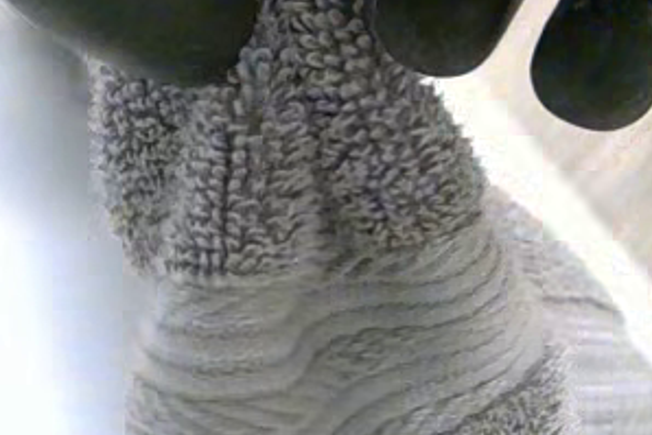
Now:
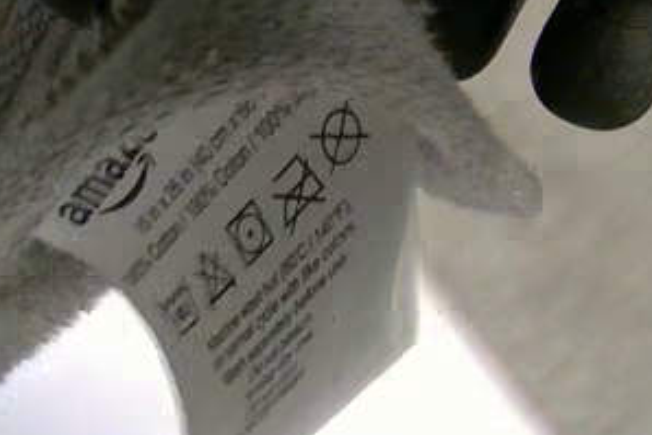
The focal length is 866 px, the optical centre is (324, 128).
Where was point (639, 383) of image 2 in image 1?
out of view
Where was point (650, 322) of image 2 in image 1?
out of view
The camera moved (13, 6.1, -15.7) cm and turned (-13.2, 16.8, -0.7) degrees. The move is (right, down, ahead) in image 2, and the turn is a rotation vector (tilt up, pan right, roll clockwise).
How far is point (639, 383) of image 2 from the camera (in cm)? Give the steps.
In image 1: out of view, so can't triangulate
Depth by eye ~ 73.0 cm
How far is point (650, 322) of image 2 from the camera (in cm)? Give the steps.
In image 1: out of view, so can't triangulate
Depth by eye ~ 71.8 cm
